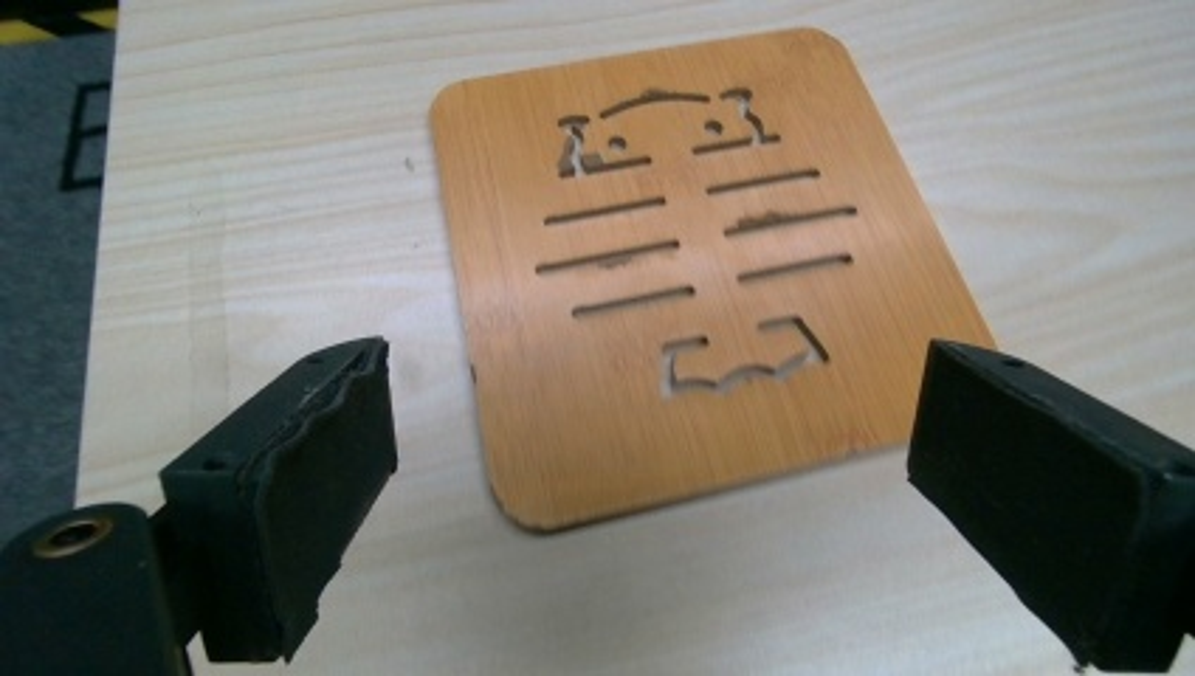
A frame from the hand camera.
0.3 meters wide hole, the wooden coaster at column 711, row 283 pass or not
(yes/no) Yes
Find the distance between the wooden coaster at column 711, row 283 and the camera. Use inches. 6.9
